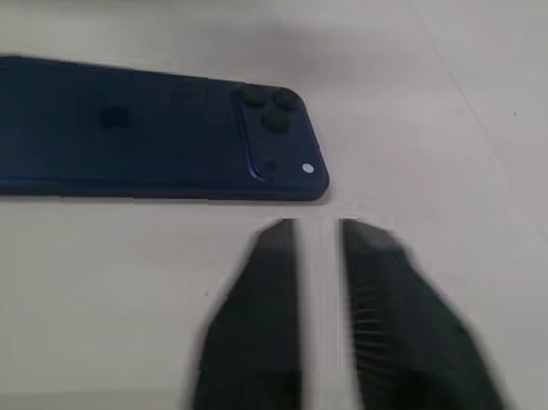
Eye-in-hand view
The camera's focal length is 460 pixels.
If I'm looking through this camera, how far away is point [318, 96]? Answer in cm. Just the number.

28.1

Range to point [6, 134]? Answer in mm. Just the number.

189

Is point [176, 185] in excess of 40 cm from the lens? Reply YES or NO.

NO

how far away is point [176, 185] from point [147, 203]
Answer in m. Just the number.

0.015

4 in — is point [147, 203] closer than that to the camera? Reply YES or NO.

NO

